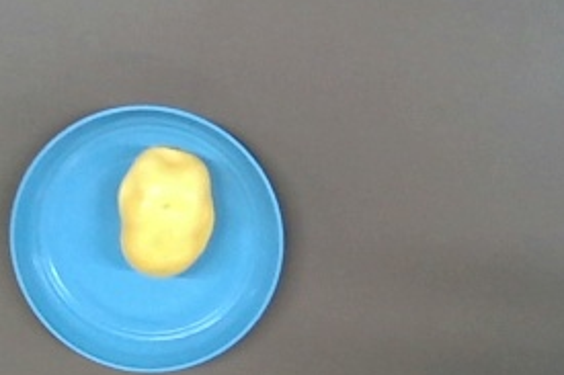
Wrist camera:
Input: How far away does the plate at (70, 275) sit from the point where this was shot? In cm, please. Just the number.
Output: 59.8
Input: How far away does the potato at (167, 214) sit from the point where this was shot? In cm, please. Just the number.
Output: 54.0
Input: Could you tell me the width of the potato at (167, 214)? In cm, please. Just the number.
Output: 6.5
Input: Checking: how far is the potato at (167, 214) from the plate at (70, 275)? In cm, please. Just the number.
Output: 10.8
